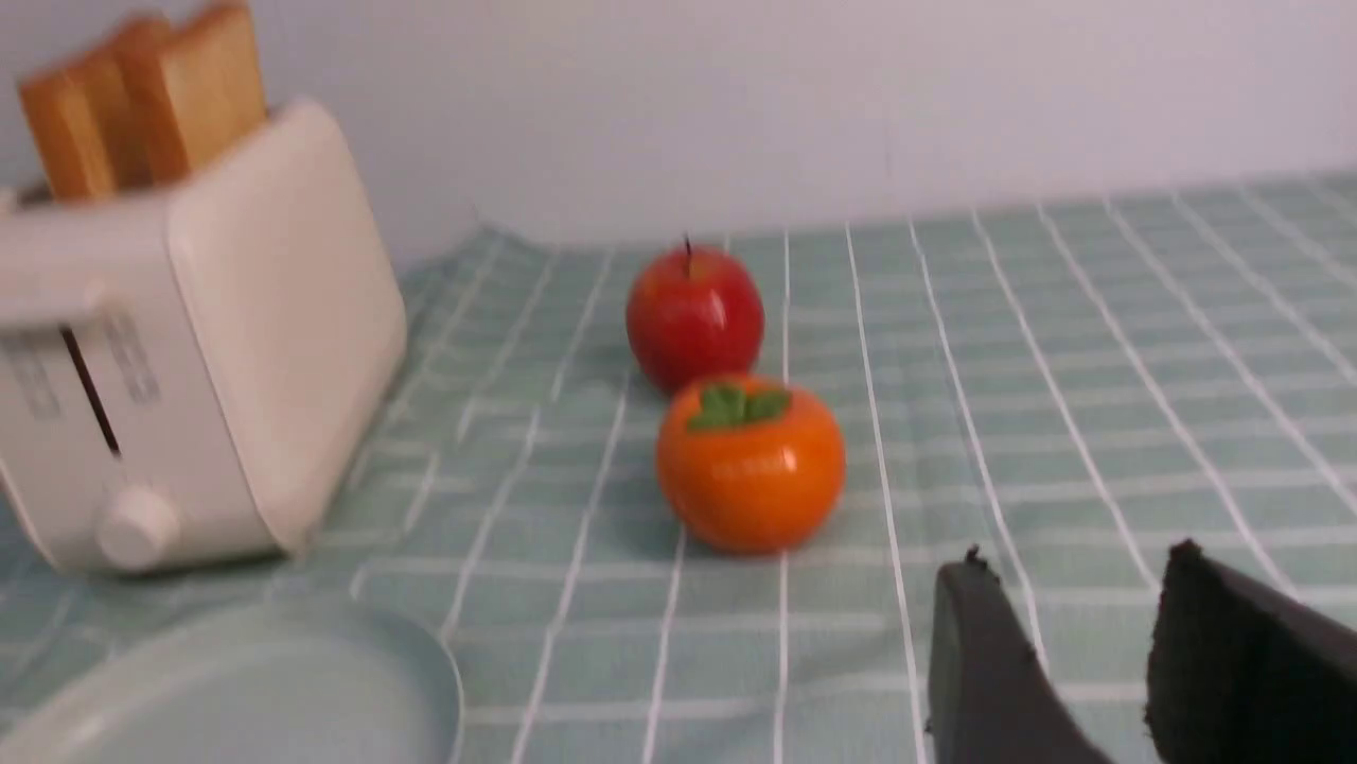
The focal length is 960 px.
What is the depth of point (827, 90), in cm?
73.8
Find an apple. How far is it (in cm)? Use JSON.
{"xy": [694, 319], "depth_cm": 52.0}
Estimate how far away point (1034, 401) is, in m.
0.497
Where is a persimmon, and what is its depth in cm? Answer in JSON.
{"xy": [751, 467], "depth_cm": 39.6}
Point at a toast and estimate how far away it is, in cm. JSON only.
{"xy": [200, 89], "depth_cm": 45.5}
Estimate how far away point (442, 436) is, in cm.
56.2
